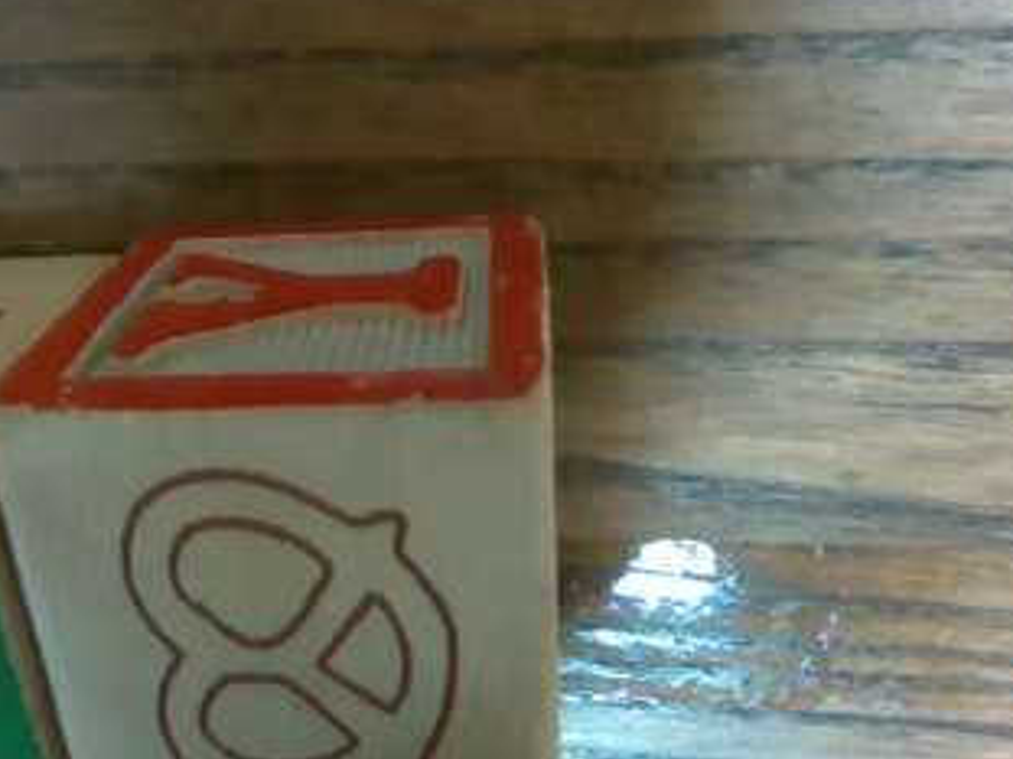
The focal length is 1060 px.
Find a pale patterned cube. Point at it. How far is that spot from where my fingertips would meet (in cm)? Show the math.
Where the fingertips would meet: pixel (424, 742), depth ≈ 9.5 cm
Pale patterned cube: pixel (275, 418), depth ≈ 5.2 cm
Forward = object depth - fingertip depth = 5.2 - 9.5 = -4.3 cm
Right of the fingertips ≈ -0.7 cm
Down from the fingertips ≈ -3.2 cm
Distance = √(forward² + right² + down²) = √((-4.3)² + (-0.7)² + (-3.2)²) = 5.4 cm
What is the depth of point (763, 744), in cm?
9.8
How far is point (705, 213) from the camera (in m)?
0.076
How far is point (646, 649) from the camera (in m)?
0.094
